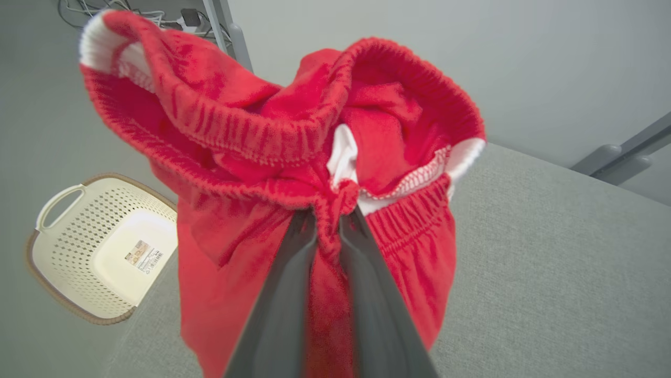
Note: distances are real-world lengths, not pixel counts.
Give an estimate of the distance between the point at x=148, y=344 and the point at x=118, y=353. 0.029 meters.
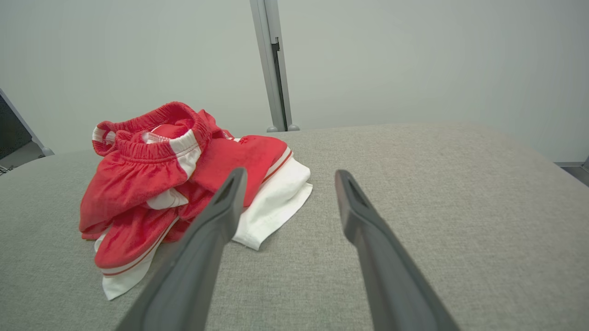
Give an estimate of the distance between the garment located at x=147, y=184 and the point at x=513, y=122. 0.914 meters.
